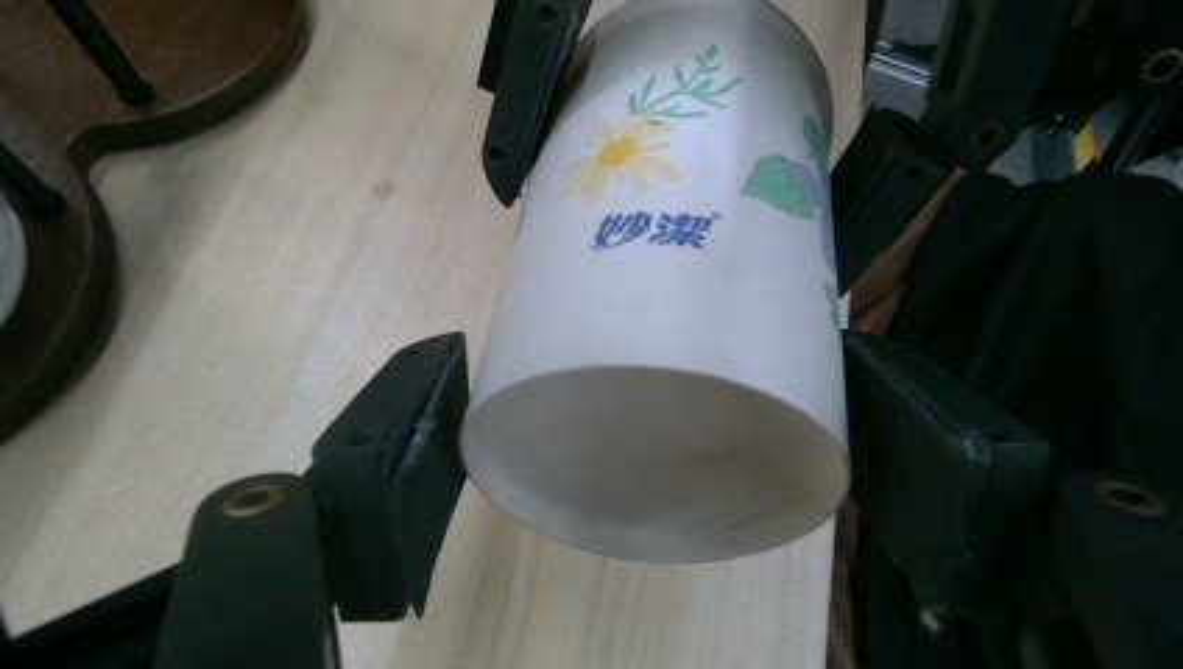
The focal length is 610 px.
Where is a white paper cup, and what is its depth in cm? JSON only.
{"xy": [654, 433], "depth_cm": 6.7}
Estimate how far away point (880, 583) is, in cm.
23.3
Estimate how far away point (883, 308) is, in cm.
27.1
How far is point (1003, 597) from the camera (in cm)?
6.3
